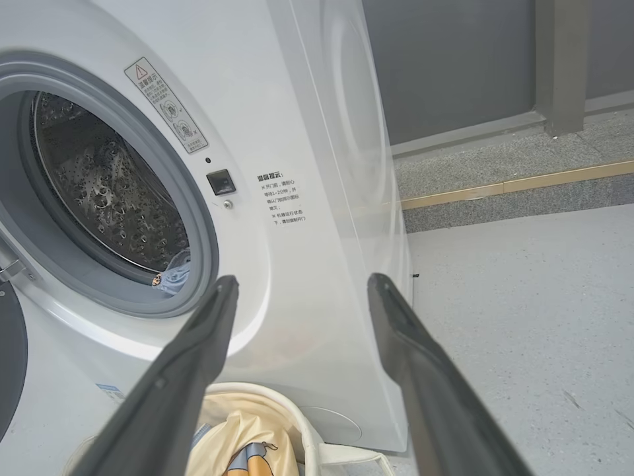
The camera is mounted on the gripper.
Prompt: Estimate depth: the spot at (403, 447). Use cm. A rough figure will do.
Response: About 47cm.

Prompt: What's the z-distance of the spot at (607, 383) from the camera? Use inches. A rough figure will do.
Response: About 20in.

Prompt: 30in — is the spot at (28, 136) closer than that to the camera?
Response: Yes.

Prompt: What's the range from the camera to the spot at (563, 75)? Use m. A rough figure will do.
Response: About 0.90m.

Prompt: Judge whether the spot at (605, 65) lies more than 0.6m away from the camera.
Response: Yes.

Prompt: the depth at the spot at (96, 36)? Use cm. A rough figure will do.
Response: About 25cm.

